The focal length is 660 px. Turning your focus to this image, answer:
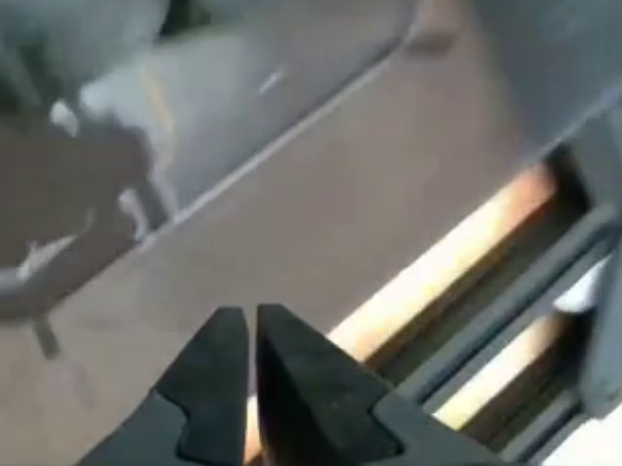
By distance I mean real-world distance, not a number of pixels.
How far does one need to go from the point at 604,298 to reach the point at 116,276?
0.179 metres

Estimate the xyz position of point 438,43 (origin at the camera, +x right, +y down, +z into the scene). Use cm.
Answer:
(4.0, -6.2, 22.5)

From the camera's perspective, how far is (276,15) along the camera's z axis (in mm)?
195

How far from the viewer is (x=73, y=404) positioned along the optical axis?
0.190m

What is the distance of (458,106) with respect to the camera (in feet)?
0.771

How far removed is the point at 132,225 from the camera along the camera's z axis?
0.187 m

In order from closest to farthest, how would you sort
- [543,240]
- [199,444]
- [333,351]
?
[199,444] < [333,351] < [543,240]

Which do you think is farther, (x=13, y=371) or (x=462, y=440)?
(x=13, y=371)

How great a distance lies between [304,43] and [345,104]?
2.4 centimetres

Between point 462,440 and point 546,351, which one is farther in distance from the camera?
point 546,351

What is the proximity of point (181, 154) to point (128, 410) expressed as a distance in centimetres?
8.1

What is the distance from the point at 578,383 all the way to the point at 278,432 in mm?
217

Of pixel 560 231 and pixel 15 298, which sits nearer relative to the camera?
pixel 15 298

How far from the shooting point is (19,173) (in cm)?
16.7

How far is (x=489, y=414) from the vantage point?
267 millimetres

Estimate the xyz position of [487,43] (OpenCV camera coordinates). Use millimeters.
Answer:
(58, -64, 235)

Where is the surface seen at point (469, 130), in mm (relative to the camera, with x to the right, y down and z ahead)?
(52, -35, 239)

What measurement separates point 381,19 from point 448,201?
68 millimetres

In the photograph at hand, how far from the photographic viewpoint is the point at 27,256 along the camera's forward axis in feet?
0.568

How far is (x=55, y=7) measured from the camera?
15.9cm

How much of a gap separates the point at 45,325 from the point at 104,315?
0.68 inches

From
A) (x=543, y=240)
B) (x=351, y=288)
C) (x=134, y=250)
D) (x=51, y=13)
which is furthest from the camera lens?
(x=543, y=240)

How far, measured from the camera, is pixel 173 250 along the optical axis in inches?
7.66
